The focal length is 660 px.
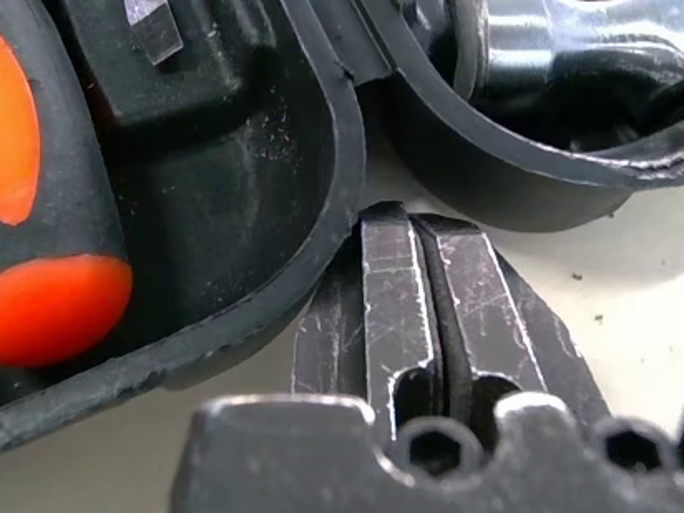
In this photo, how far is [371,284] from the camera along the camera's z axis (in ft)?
0.245

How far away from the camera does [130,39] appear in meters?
0.115

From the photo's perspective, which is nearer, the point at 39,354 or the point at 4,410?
the point at 4,410

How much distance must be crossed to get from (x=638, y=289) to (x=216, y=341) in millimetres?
79

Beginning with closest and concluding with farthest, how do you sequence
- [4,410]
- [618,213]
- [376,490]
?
1. [376,490]
2. [4,410]
3. [618,213]

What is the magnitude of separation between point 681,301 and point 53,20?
0.401 feet

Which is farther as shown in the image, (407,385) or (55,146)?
(55,146)

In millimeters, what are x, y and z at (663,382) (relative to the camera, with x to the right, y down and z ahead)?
(53, 21, 108)

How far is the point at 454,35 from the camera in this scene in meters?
0.110

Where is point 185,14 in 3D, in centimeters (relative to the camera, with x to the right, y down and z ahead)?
(-2.8, -4.4, 11.7)

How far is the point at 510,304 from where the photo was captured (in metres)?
0.072

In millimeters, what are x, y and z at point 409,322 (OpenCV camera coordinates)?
(7, 7, 69)

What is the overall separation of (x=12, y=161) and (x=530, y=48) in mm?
80

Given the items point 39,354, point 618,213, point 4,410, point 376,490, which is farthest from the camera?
point 618,213

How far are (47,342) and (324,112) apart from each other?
0.162ft

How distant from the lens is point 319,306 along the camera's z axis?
77 millimetres

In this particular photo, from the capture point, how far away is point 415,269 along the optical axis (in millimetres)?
77

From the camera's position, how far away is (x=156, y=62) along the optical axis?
11.3cm

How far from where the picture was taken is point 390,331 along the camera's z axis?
0.223ft

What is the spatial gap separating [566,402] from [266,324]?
0.033 m

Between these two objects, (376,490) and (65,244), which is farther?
(65,244)

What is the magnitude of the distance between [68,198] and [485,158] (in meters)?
0.059

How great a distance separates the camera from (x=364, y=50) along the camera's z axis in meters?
0.101
